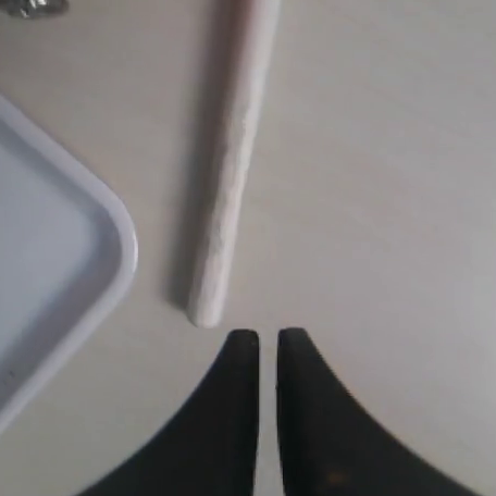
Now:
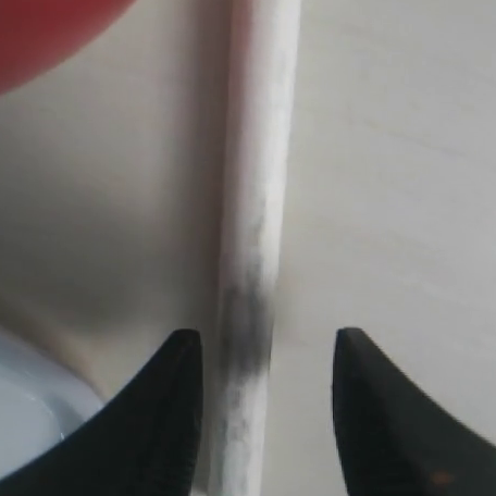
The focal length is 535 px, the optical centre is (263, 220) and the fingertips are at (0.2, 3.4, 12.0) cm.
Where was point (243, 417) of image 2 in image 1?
[220, 237]
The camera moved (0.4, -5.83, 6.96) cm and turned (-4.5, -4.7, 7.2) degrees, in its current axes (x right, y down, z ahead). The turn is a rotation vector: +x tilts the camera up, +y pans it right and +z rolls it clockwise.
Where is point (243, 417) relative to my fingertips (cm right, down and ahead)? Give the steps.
In image 1: (220, 237)
Lens distortion: small
Without the rotation = (220, 237) rotated by (4.5, 4.7, -7.2) degrees = (264, 198)
Shift in y = 198 - 417 = -219 px
Pixels from centre = 198 - 220 = -22 px
Depth = (focal length * move down - pixels from centre * move ahead) / shift = (535 * (-5.83) - (-22) * 6.96) / (-219) = (-3119.05 - (-153.12)) / (-219) = -2965.93 / (-219) = 13.5 cm
Right of the camera = (x - centre x) * depth / focal length = (243 - 263) * 13.5 / 535 = -0.5 cm
Down from the camera = (y - centre y) * depth / focal length = (417 - 220) * 13.5 / 535 = 5.0 cm
From the fingertips = (right, down, depth) - fingertips = (-0.5, 5.0, 13.5) - (0.2, 3.4, 12.0) = (-0.7, 1.6, 1.5) cm
Between the fingers? no
